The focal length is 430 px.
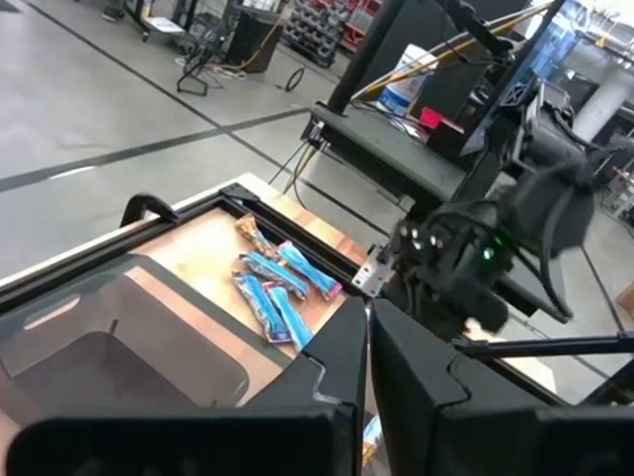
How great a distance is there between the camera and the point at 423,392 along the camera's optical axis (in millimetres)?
63

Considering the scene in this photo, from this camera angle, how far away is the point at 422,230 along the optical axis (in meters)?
0.406

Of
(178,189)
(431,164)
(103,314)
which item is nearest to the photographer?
(103,314)

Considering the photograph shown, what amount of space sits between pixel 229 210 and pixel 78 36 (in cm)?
346.7

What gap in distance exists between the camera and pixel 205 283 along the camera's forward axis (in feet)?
2.023

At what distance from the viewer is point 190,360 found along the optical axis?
0.497 m

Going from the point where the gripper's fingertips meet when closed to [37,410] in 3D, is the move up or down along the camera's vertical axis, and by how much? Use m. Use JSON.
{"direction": "down", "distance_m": 0.128}

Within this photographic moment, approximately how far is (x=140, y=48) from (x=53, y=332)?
398.9 centimetres

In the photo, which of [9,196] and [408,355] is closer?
[408,355]

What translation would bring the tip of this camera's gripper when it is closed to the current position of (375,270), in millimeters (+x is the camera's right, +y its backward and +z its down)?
(98, -697, 41)

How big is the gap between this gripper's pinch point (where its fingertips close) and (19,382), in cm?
42.5

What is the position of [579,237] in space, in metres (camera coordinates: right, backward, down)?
(0.215, -0.342, -0.001)

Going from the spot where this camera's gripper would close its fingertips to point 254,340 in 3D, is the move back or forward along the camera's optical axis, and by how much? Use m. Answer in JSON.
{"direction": "forward", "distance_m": 0.463}

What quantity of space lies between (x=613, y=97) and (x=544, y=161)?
17.750ft

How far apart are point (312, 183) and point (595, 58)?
12.229ft

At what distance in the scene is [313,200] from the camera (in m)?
2.959

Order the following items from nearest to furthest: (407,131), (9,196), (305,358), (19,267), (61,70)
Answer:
(305,358) < (407,131) < (19,267) < (9,196) < (61,70)

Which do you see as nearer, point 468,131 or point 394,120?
point 468,131

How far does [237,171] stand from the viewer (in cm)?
278.3

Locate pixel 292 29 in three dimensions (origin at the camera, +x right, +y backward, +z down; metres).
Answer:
(-0.289, -5.109, -2.480)

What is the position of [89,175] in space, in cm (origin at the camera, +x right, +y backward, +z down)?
(-110.8, -210.2, -30.5)

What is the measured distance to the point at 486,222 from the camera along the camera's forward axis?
391 millimetres

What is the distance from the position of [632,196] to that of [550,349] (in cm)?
529.9

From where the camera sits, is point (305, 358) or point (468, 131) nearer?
point (305, 358)

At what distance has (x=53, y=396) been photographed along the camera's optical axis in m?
0.405

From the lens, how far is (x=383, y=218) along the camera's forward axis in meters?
3.231

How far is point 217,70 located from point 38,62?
5.349 feet
